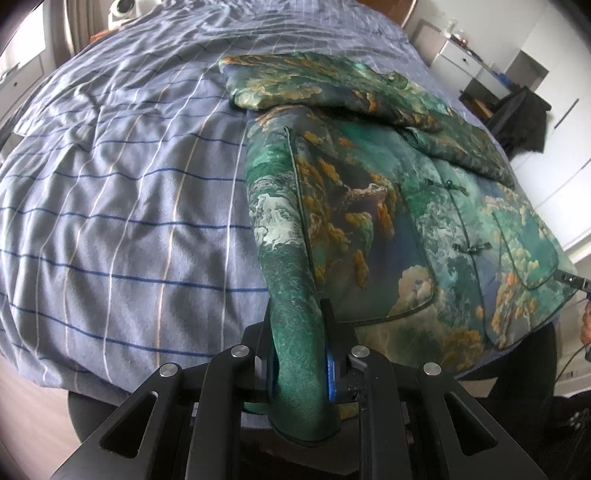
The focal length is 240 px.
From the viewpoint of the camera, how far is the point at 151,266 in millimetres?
156

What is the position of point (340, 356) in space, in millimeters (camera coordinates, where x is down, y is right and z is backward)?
(41, 16, -76)

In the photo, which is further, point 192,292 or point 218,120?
point 218,120

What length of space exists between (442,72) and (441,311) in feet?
6.563

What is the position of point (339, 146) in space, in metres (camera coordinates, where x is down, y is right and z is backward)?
(-0.095, 0.044, -0.227)

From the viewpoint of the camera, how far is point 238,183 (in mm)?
195

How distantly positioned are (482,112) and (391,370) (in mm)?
2527

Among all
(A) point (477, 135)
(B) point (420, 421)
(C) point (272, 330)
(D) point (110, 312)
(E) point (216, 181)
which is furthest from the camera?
(A) point (477, 135)

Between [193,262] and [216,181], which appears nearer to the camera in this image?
[193,262]

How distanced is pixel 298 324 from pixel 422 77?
101.8 centimetres

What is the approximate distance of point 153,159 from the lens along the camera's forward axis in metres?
0.204

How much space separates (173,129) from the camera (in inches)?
9.23

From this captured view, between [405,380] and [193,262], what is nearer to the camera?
[405,380]

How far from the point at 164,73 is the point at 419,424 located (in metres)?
0.503

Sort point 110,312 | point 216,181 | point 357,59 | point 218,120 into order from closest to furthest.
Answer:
1. point 110,312
2. point 216,181
3. point 218,120
4. point 357,59

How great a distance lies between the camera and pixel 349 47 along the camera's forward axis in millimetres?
596

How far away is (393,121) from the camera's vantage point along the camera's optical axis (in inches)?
11.69

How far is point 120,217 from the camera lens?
0.175 m

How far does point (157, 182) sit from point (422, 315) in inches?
10.04

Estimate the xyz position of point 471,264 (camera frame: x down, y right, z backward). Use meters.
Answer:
(0.024, 0.179, -0.194)

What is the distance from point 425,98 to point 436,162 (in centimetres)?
27.0

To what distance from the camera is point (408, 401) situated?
0.059m

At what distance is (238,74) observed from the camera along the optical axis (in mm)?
265
